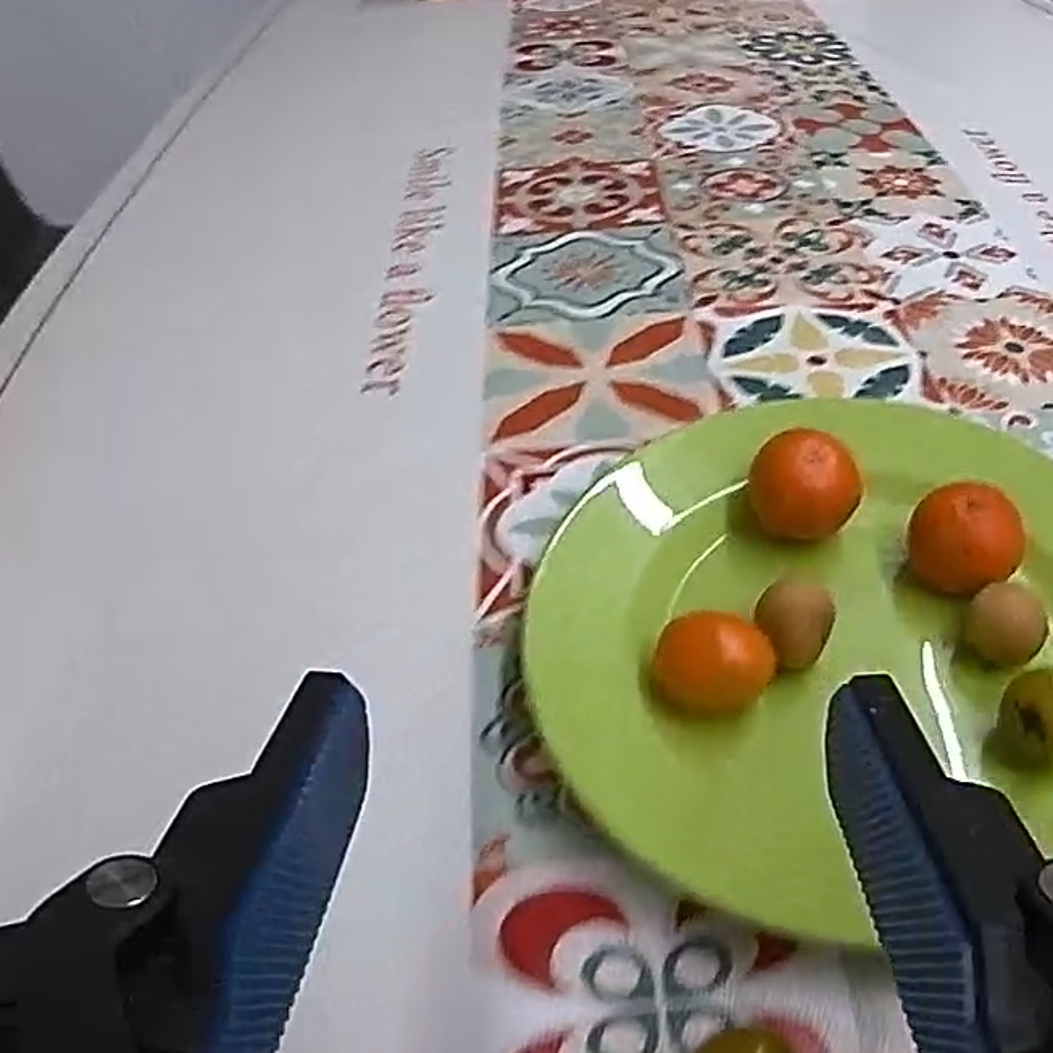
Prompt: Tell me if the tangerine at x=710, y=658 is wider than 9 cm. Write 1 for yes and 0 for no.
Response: 0

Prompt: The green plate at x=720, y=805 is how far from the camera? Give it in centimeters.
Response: Roughly 26.7 cm from the viewpoint.

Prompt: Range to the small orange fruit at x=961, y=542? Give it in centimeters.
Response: 31.4 cm.

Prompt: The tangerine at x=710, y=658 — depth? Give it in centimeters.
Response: 28.8 cm.

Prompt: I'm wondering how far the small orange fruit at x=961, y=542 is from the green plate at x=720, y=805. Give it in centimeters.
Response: Around 12.1 cm.

